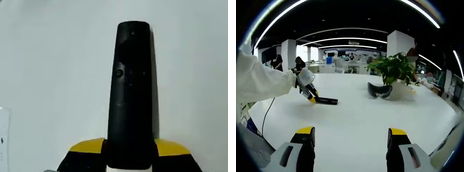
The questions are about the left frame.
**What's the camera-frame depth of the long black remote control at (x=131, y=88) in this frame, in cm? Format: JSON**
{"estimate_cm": 13.3}

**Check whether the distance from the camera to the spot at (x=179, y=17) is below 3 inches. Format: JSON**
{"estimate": false}

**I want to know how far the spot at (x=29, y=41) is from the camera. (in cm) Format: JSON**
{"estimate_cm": 24.9}

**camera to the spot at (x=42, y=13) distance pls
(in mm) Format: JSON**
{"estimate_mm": 268}

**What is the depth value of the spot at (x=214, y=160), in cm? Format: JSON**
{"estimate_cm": 10.1}

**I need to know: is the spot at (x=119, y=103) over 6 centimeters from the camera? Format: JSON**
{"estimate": true}

